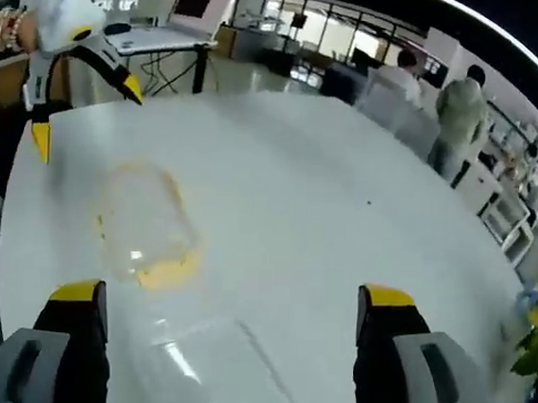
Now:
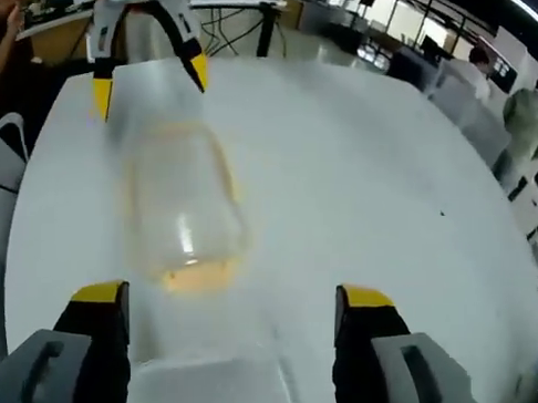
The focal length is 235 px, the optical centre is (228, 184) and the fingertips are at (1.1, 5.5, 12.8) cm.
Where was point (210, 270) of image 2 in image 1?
[172, 267]
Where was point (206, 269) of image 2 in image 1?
[169, 267]
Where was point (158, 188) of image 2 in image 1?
[120, 210]
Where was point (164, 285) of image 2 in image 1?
[137, 281]
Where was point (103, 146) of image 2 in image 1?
[67, 183]
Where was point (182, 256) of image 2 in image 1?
[147, 258]
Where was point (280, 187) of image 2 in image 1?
[221, 200]
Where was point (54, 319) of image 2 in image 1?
[35, 318]
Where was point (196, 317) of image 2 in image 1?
[167, 303]
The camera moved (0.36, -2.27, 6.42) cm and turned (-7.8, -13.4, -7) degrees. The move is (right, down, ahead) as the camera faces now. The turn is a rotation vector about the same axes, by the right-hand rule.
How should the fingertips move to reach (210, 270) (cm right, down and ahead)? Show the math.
Match in image 1: (172, 267)
Lens distortion: small
Without the rotation = (172, 267) rotated by (7.8, 13.4, 7) degrees = (222, 227)
Parallax in y = 227 - 270 = -43 px
Pixels from centre = 227 - 184 = 43 px
Depth = (focal length · move down - pixels from centre · move ahead) / parallax = (235 · (-2.27) - 43 · 6.42) / (-43) = (-533.45 - 276.06) / (-43) = -809.51 / (-43) = 18.8 cm
Right of the camera ≈ -1.5 cm
Down from the camera ≈ 7.3 cm
Offset = (right, down, depth) - fingertips = (-1.5, 7.3, 18.8) - (1.1, 5.5, 12.8) = (-2.6, 1.8, 6.0) cm
Between the fingers? no
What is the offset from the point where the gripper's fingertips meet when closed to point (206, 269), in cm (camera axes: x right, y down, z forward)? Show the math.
Match in image 1: (169, 267)
Lens distortion: small
Without the rotation = (169, 267) rotated by (7.8, 13.4, 7) degrees = (219, 226)
Parallax in y = 226 - 269 = -43 px
Pixels from centre = 226 - 184 = 42 px
Depth = (focal length · move down - pixels from centre · move ahead) / parallax = (235 · (-2.27) - 42 · 6.42) / (-43) = (-533.45 - 269.64) / (-43) = -803.09 / (-43) = 18.7 cm
Right of the camera ≈ -1.8 cm
Down from the camera ≈ 7.2 cm
Offset = (right, down, depth) - fingertips = (-1.8, 7.2, 18.7) - (1.1, 5.5, 12.8) = (-2.9, 1.7, 5.9) cm
Between the fingers? no
